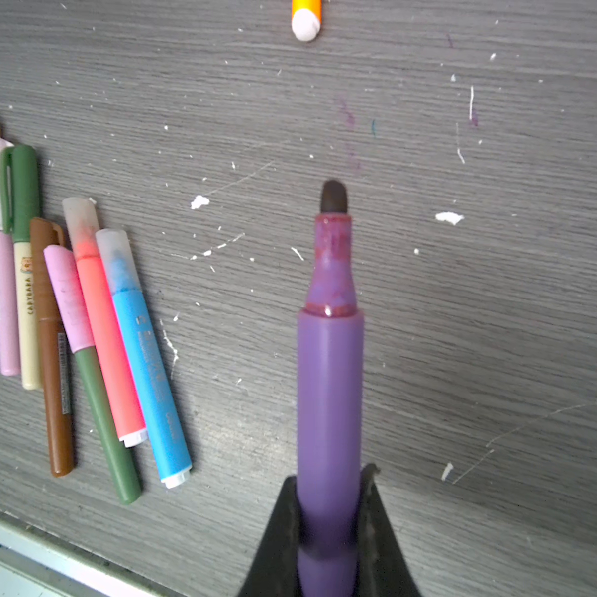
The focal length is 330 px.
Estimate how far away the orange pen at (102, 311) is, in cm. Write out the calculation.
Real size ≈ 13.4 cm
Opposite edges: (76, 197), (133, 445)
Apparent size = sqrt((133 - 76)^2 + (445 - 197)^2) = 254 px
Distance = focal length * real size / apparent size = 330 * 13.4 / 254 = 17.4 cm
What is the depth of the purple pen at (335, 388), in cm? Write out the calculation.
Real size ≈ 1.3 cm
Opposite edges: (297, 388), (362, 388)
Apparent size = 362 - 297 = 65 px
Distance = focal length * real size / apparent size = 330 * 1.3 / 65 = 6.6 cm
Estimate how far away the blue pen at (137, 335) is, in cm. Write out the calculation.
Real size ≈ 13.5 cm
Opposite edges: (107, 229), (179, 484)
Apparent size = sqrt((179 - 107)^2 + (484 - 229)^2) = 265 px
Distance = focal length * real size / apparent size = 330 * 13.5 / 265 = 16.8 cm
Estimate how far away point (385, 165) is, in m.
0.17
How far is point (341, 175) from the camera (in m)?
0.18
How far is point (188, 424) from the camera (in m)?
0.18
